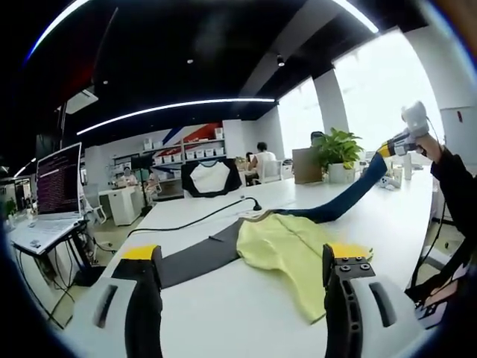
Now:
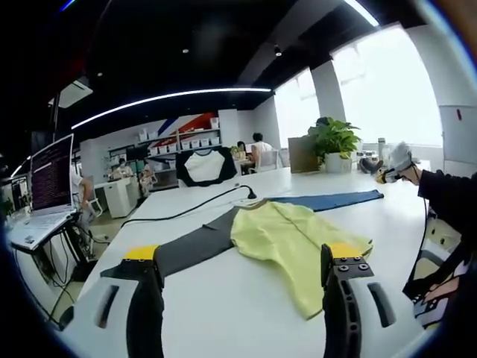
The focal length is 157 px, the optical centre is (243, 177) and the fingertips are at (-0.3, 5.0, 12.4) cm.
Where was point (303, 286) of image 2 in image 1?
[307, 293]
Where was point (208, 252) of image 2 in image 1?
[214, 263]
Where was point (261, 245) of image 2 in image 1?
[266, 255]
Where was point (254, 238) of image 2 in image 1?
[259, 249]
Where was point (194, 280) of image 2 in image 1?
[201, 289]
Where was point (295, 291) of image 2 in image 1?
[299, 299]
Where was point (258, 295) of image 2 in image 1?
[264, 303]
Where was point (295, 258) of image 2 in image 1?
[299, 267]
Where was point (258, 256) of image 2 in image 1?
[264, 266]
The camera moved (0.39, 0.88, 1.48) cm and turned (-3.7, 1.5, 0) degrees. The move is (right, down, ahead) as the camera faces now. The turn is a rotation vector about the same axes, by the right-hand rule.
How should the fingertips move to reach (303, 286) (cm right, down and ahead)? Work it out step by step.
Same point in image 1: (307, 293)
Lens distortion: too large to triangulate
Depth by eye ~ 17.3 cm
Right of the camera ~ 8.6 cm
Down from the camera ~ 15.7 cm
From the fingertips = (right, down, depth) - fingertips = (8.6, 15.7, 17.3) - (-0.3, 5.0, 12.4) = (8.9, 10.7, 4.9) cm
Between the fingers? no
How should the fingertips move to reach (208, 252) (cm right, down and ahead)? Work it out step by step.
Same point in image 1: (214, 263)
Lens distortion: too large to triangulate
Depth by eye ~ 29.6 cm
Right of the camera ~ -7.5 cm
Down from the camera ~ 15.8 cm
From the fingertips = (right, down, depth) - fingertips = (-7.5, 15.8, 29.6) - (-0.3, 5.0, 12.4) = (-7.2, 10.8, 17.2) cm
Between the fingers? no
